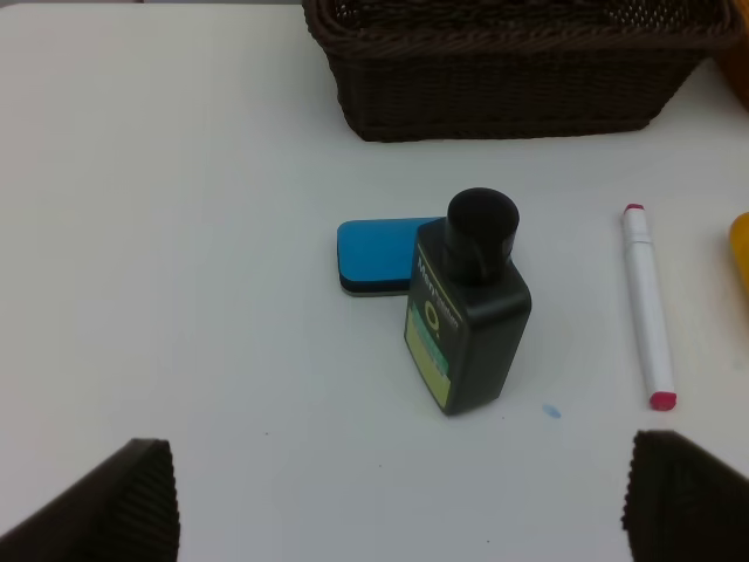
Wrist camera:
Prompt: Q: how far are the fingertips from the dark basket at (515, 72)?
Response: 0.394 m

